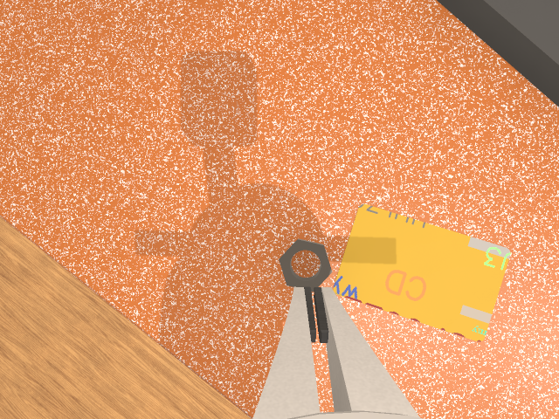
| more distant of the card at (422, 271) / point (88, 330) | point (88, 330) |
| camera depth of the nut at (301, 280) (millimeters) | 205 |
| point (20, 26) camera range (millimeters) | 240 |
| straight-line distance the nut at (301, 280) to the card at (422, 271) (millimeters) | 68 |
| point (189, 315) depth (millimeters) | 223 |
